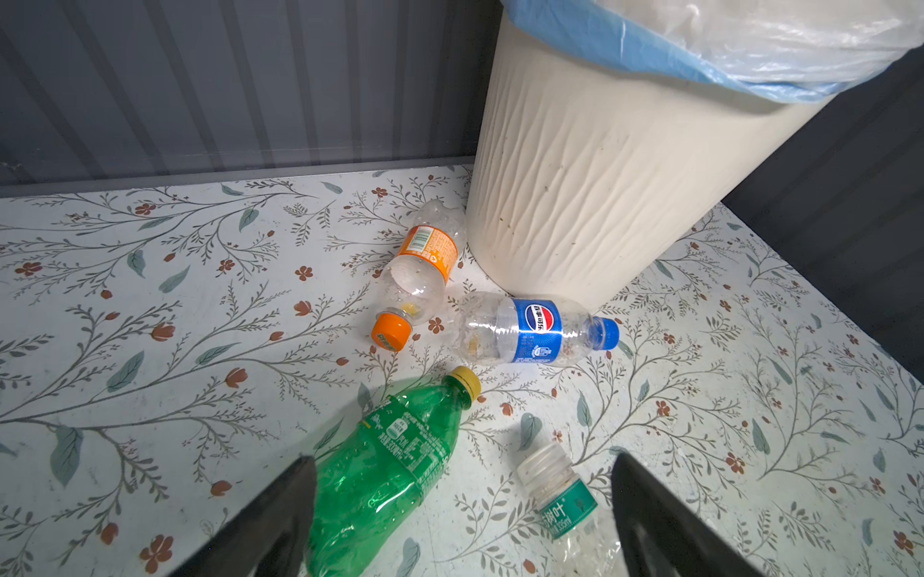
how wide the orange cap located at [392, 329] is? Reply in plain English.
I'd say 2.9 centimeters.
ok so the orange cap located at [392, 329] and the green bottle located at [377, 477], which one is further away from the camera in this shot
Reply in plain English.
It would be the orange cap.
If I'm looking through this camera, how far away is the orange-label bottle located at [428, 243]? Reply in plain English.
Its depth is about 30.5 centimeters.
